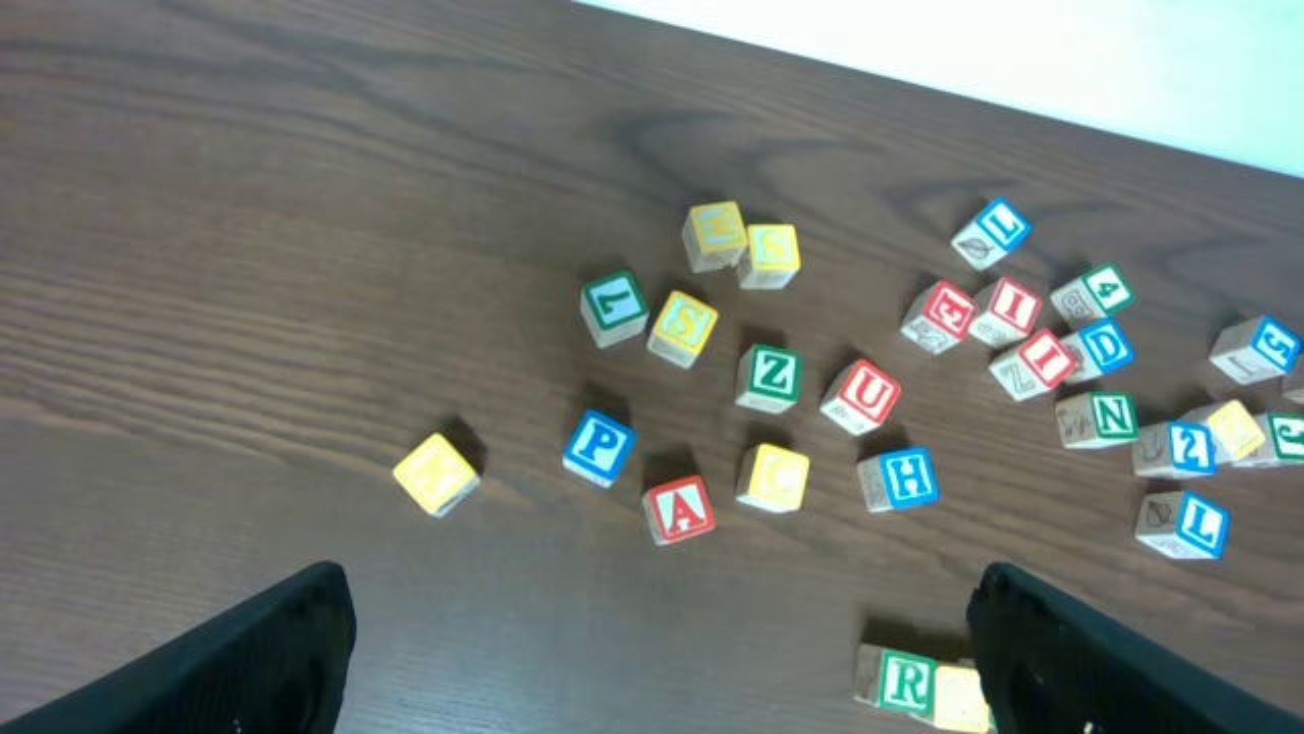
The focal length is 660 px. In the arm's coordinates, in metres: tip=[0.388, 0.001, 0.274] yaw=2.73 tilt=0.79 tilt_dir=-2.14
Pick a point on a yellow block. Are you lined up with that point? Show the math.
Yellow block: at (771, 237)
Spot straight below the gripper: (571, 589)
Gap right in the picture ~ 0.110 m
Gap up in the picture ~ 0.204 m
Picture right, in the arm's axes = (cos(yaw), sin(yaw)) = (cos(2.73), sin(2.73)) = (-0.916, 0.400)
Picture up, in the arm's axes = (-sin(yaw), cos(yaw)) = (-0.400, -0.916)
Move = gap right * picture right + gap up * picture up = 0.110 * (-0.916, 0.400) + 0.204 * (-0.400, -0.916) = (-0.182, -0.143) m
Goal = tip + move = (0.388, 0.001) + (-0.182, -0.143) = (0.206, -0.142) m
Distance to move = sqrt((-0.182)**2 + (-0.143)**2) = 0.231 m
Lined up (within 0.02 m)? 0.231 >= 0.02, so no
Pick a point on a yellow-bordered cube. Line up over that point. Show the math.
Yellow-bordered cube: at (777, 467)
Spot straight below the gripper: (571, 589)
Gap right in the picture ~ 0.108 m
Gap up in the picture ~ 0.065 m
Picture right, in the arm's axes = (cos(yaw), sin(yaw)) = (cos(2.73), sin(2.73)) = (-0.916, 0.400)
Picture up, in the arm's axes = (-sin(yaw), cos(yaw)) = (-0.400, -0.916)
Move = gap right * picture right + gap up * picture up = 0.108 * (-0.916, 0.400) + 0.065 * (-0.400, -0.916) = (-0.125, -0.016) m
Goal = tip + move = (0.388, 0.001) + (-0.125, -0.016) = (0.263, -0.015) m
Distance to move = sqrt((-0.125)**2 + (-0.016)**2) = 0.126 m
Lined up to begin with (within 0.02 m)? 0.126 >= 0.02, so no
